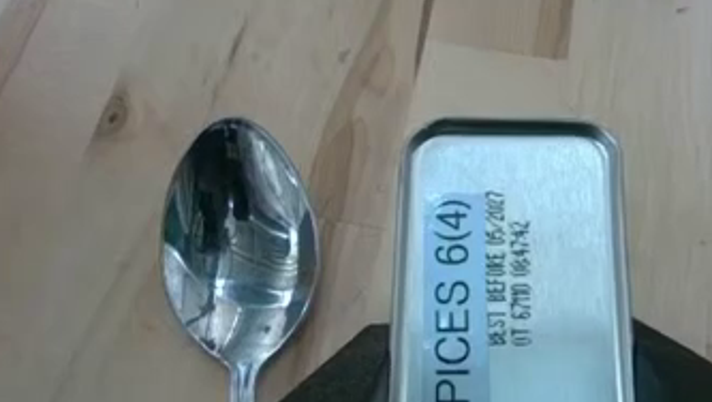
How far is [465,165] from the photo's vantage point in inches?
3.92

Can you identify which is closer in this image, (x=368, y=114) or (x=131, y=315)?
(x=131, y=315)

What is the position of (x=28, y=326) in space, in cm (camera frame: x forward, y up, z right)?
(18.2, -3.2, -8.2)

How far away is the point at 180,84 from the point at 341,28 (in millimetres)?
50

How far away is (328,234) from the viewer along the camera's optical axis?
187mm

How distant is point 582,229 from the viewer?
0.093 meters

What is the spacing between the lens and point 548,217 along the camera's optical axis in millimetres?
94

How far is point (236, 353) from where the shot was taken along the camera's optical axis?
0.168 meters

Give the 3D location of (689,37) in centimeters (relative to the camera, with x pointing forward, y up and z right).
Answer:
(20.6, 5.1, 10.3)

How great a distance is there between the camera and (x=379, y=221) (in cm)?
18.7

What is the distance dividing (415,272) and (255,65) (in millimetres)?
133

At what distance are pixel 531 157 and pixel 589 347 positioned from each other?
0.028 m

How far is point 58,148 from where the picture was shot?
20.4 centimetres

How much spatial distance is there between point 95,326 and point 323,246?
61 millimetres

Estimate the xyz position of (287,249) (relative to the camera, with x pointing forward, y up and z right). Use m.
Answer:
(0.167, -0.012, -0.016)

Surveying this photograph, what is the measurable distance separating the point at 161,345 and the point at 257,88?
0.078m

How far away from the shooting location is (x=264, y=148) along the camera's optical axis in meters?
0.173

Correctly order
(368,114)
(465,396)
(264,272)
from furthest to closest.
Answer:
(368,114), (264,272), (465,396)

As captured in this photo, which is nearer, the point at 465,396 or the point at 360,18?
the point at 465,396

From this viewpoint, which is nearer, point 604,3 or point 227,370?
point 227,370

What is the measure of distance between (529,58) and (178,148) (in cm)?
10.5

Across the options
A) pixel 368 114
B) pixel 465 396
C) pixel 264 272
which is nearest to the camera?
pixel 465 396

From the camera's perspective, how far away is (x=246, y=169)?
0.171m
